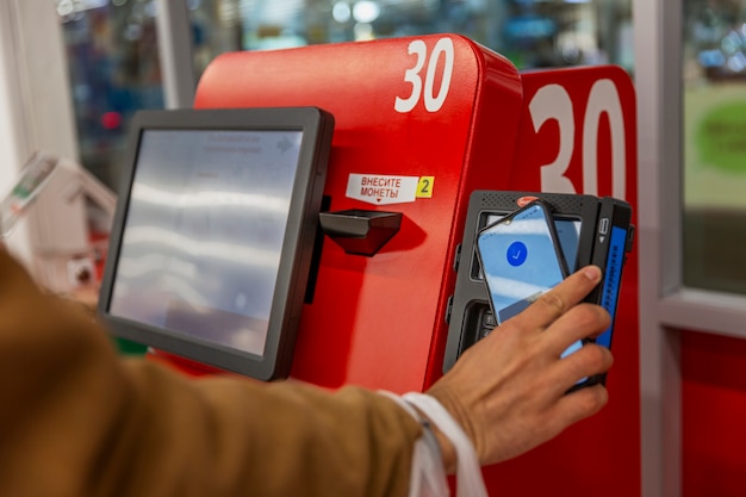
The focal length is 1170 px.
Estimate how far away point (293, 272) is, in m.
1.106
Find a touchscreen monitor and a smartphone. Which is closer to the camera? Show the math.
Touchscreen monitor: pixel (218, 234), depth ≈ 119.7 cm
Smartphone: pixel (522, 262), depth ≈ 98.8 cm
Comparison: 98.8 < 119.7
Closer: smartphone
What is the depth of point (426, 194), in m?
1.096
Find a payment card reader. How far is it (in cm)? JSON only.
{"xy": [577, 246], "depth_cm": 97.2}
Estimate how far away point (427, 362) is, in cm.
106.0
